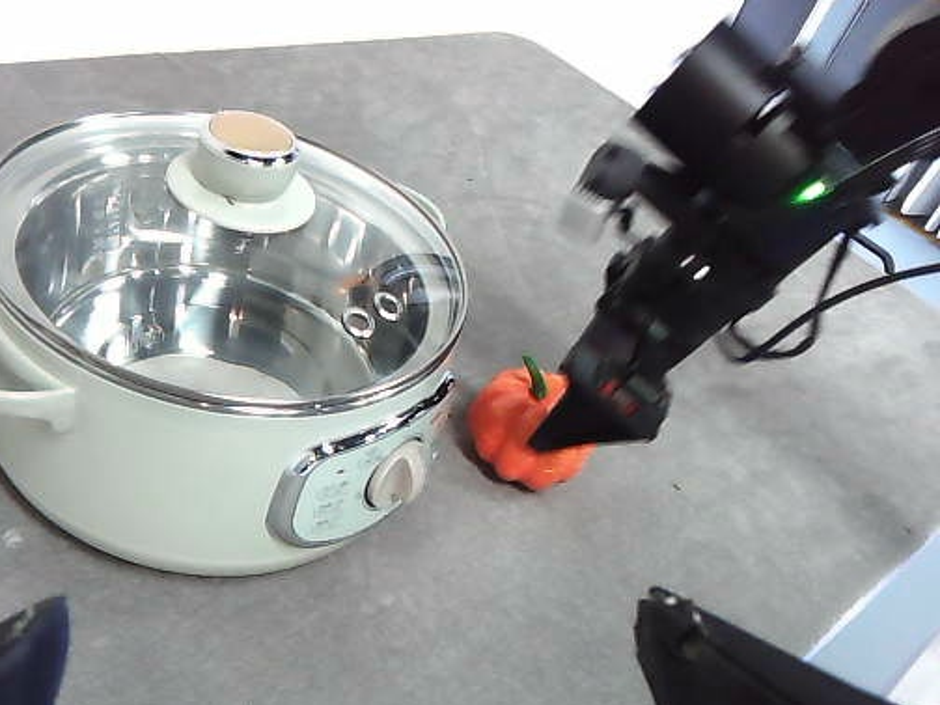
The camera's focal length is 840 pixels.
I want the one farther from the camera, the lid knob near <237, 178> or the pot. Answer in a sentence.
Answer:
The pot is farther.
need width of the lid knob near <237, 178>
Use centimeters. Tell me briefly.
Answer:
About 5.8 cm, judging by the image.
